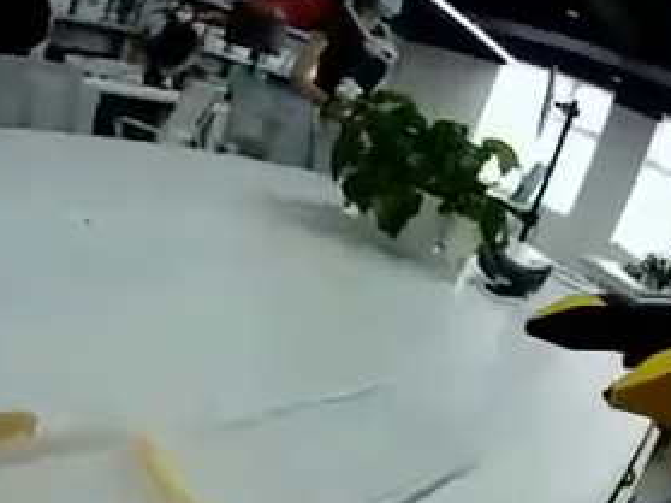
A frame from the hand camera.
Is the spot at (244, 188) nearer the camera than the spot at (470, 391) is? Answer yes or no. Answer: no
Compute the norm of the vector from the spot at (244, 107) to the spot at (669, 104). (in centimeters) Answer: 512.6
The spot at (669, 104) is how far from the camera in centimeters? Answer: 485.8
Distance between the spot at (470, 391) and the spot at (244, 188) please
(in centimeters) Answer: 67.7
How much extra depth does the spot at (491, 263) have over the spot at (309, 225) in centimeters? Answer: 16.5
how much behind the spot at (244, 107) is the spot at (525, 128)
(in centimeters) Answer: 349.9
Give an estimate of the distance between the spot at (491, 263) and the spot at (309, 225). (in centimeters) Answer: 42.5
